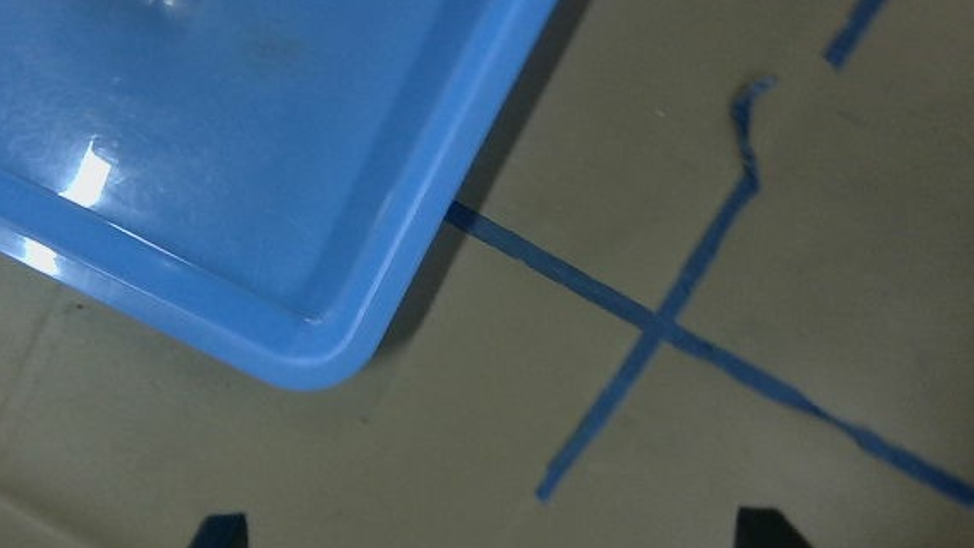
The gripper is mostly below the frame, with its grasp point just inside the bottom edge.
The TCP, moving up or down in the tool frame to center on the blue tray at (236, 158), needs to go three inches up.
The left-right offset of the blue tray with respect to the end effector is four inches left.
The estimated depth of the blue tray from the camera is fourteen inches.
